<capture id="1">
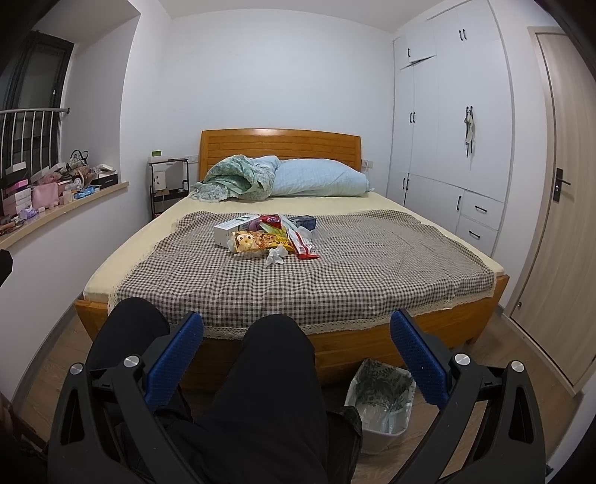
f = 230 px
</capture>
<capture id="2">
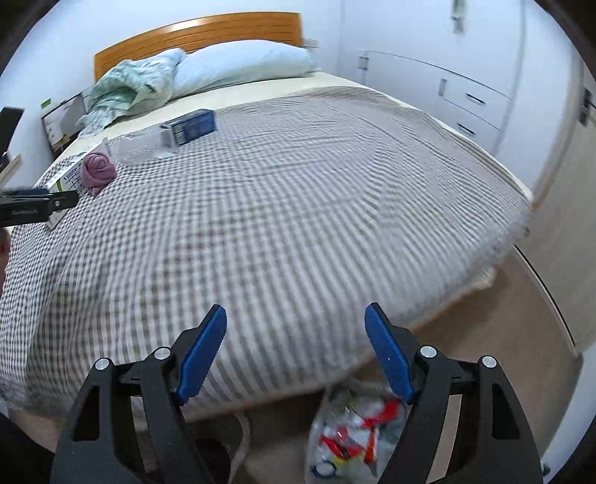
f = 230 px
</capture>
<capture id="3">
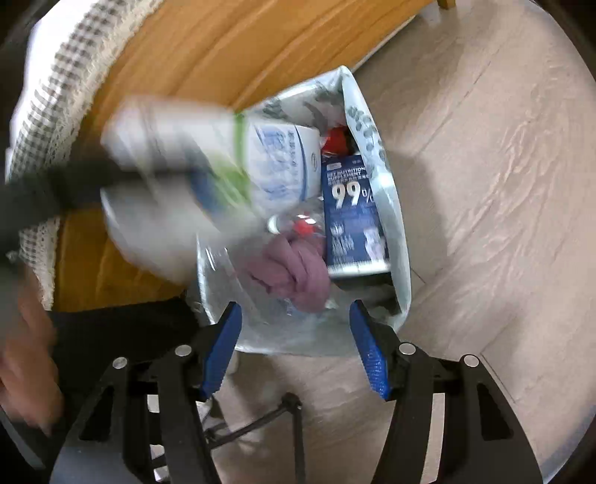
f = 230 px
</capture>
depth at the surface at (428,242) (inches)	11
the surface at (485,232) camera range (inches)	9
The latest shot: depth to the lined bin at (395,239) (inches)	5
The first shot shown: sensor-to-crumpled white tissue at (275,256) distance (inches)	27
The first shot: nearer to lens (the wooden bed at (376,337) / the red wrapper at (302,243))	wooden bed
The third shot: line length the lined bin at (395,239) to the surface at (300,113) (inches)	8
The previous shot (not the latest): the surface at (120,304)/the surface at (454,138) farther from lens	surface at (454,138)
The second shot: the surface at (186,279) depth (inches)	8
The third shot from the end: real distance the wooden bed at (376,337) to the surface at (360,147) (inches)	90
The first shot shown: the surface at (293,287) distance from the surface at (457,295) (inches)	23
